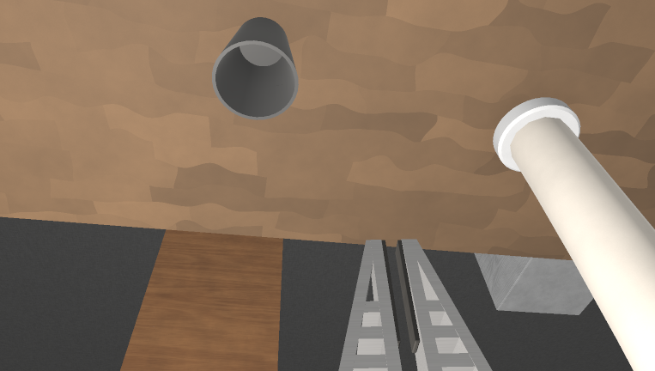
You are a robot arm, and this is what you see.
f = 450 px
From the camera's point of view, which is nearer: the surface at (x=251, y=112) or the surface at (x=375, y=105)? The surface at (x=251, y=112)
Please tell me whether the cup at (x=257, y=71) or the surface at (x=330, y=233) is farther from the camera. The surface at (x=330, y=233)
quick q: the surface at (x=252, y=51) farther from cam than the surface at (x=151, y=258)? No
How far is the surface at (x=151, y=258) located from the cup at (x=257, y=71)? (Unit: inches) 66.3 in
